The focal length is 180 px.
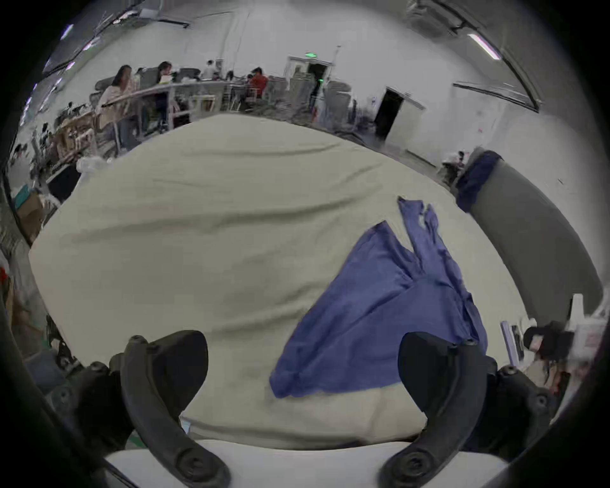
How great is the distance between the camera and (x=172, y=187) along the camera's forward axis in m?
0.345

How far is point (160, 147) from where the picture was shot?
1.599 ft

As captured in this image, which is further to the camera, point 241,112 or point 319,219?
point 241,112

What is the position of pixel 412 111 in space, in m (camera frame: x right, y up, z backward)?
(4.019, 5.004, -4.777)

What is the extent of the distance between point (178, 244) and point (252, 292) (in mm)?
155

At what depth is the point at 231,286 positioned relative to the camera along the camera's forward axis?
0.781 ft

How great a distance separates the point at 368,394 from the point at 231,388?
17.1 cm

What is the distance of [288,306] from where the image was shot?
0.793ft

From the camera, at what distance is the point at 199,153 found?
0.486 meters

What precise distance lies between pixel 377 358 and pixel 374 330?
0.142 feet

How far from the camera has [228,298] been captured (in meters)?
0.225

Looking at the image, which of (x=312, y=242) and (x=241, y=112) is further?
(x=241, y=112)

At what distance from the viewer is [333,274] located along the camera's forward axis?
0.300 metres

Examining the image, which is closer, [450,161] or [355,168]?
[355,168]

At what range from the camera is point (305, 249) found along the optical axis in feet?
1.058

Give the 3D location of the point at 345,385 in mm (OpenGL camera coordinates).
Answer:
(51, -176, -178)

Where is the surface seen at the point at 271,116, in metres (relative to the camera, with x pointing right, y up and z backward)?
(-0.838, 3.229, -3.745)

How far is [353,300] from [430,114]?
8.219m

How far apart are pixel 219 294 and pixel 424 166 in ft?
24.817

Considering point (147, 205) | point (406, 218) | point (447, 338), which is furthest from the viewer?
point (406, 218)

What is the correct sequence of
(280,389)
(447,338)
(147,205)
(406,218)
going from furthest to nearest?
(406,218)
(147,205)
(447,338)
(280,389)

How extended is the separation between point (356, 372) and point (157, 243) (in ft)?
1.191

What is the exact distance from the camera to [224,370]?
0.163m
